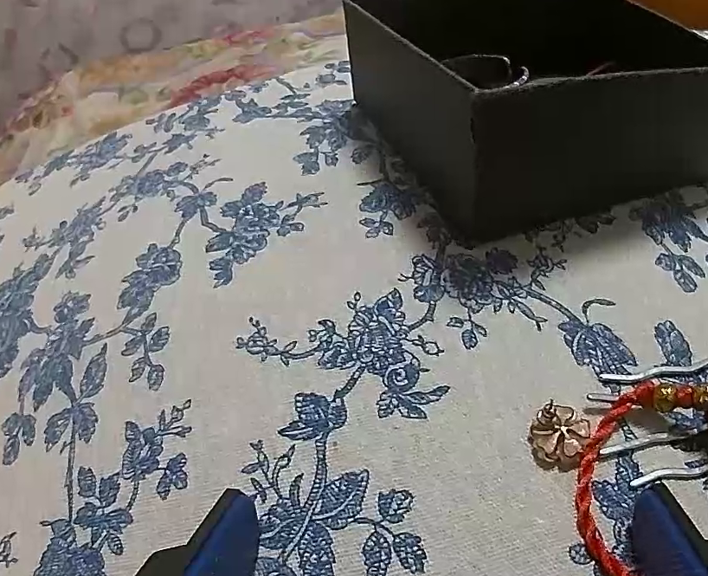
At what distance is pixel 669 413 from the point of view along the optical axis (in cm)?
12.2

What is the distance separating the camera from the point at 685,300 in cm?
14.8

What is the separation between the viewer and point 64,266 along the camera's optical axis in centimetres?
20.5

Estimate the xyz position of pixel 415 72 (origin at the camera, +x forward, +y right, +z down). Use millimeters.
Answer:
(168, 18, -73)

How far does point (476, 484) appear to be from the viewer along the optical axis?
118 mm

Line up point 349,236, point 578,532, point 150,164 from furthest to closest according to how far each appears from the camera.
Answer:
point 150,164 > point 349,236 > point 578,532

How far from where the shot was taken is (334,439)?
133 mm

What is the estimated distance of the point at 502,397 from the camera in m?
0.13

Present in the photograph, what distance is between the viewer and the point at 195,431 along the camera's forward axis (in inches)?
5.51

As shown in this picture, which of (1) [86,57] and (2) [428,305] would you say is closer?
(2) [428,305]

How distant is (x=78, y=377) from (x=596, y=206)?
0.19m

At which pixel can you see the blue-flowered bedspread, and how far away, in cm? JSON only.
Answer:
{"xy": [187, 299], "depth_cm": 17.7}

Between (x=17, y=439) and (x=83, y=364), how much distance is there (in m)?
0.04

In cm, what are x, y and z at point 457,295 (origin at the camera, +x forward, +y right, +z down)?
(16.2, 3.2, 0.2)

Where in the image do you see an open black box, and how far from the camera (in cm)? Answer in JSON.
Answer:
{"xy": [552, 151], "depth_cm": 15.4}

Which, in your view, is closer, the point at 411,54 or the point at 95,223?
the point at 411,54

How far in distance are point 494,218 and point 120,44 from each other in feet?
6.63

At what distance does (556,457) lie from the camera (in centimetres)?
11.9

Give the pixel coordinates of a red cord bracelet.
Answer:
(585, 488)
